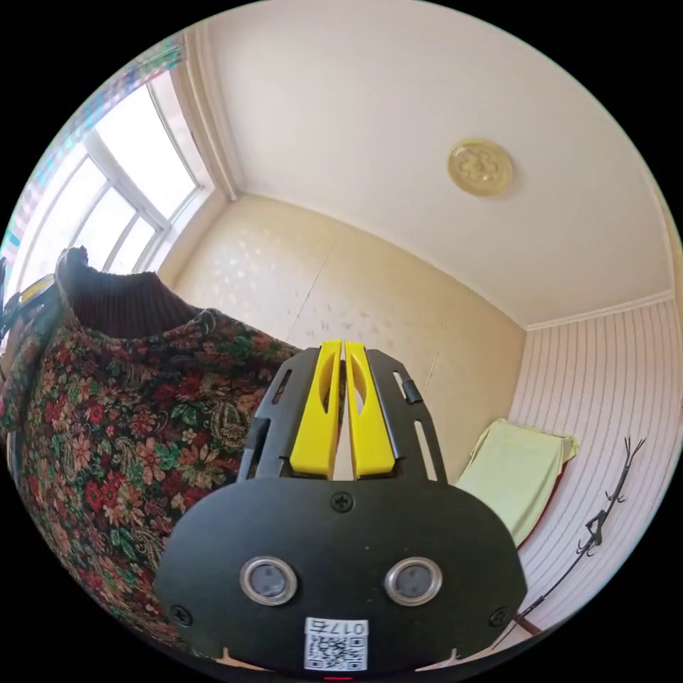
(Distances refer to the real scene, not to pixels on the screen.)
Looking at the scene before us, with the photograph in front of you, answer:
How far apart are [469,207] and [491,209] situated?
0.175 meters

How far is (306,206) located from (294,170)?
461 millimetres

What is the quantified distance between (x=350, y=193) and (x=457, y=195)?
3.053 ft

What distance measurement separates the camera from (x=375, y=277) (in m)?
1.917

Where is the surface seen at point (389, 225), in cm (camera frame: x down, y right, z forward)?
(-119.3, 47.1, 171.6)

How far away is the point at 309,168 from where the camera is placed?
1350 mm

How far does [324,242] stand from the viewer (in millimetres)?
1876

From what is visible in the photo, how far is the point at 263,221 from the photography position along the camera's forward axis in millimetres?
1808

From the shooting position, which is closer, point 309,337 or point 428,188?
point 428,188

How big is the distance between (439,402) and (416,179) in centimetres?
201.9

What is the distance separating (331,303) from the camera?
1.867m

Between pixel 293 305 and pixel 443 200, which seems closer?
pixel 443 200

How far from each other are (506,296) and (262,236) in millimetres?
2745

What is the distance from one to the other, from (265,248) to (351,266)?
0.902 metres

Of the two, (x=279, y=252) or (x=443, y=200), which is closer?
(x=443, y=200)

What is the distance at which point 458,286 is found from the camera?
6.493 feet

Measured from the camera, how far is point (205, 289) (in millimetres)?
1719

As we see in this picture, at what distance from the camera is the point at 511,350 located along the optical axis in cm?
198.7

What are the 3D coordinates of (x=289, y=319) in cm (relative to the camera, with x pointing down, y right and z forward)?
(-25.4, -48.3, 182.1)

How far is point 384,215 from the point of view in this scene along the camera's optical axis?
1622 millimetres

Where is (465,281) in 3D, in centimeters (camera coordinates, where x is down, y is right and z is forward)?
(-74.0, 140.2, 193.1)
